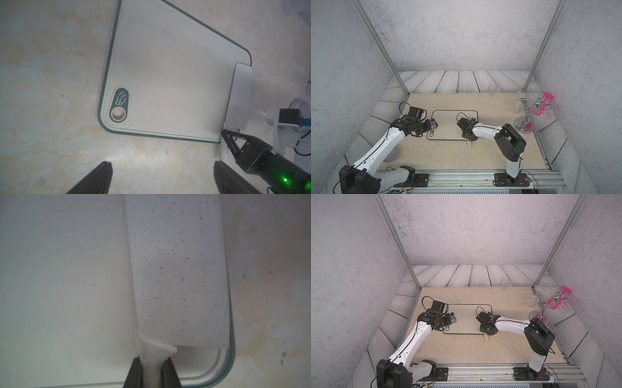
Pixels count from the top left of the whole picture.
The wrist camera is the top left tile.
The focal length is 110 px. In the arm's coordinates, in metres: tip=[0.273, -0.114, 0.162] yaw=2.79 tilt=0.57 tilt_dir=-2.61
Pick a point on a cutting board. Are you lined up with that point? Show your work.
Cutting board: at (168, 75)
Going straight down, the gripper lands at: (130, 121)
Gap right in the image ≈ 0.088 m
Gap up in the image ≈ 0.095 m
Image right, in the arm's axes = (cos(yaw), sin(yaw)) = (cos(2.79), sin(2.79)) = (-0.939, 0.344)
Image up, in the arm's axes = (-sin(yaw), cos(yaw)) = (-0.344, -0.939)
Move = gap right × image right + gap up × image up = 0.088 × (-0.939, 0.344) + 0.095 × (-0.344, -0.939) = (-0.115, -0.059) m
New position = tip + move = (0.273, -0.114) + (-0.115, -0.059) = (0.158, -0.173) m
Length of the move = √((-0.115)² + (-0.059)²) = 0.129 m
Lined up (within 0.02 m)? 0.129 ≥ 0.02, so no
